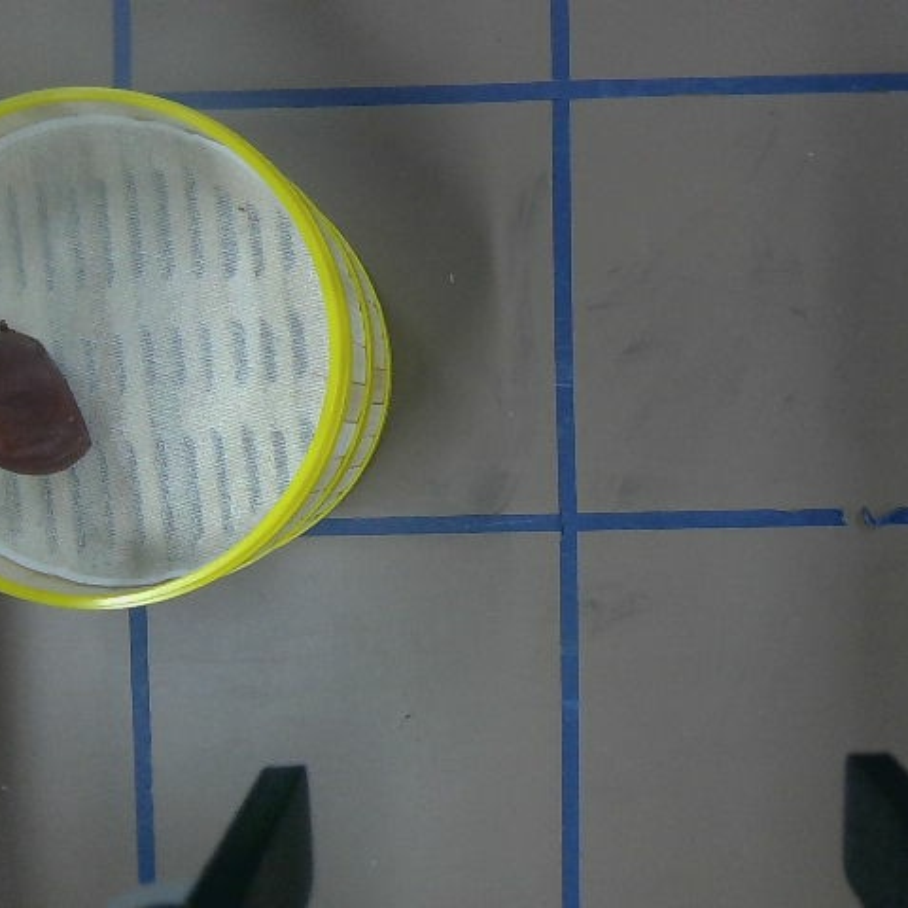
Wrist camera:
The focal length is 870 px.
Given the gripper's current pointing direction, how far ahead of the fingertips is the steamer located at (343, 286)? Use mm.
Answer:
Close to 221 mm.
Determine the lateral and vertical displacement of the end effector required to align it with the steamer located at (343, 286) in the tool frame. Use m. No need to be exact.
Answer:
You'd move 0.08 m left and 0.11 m up.
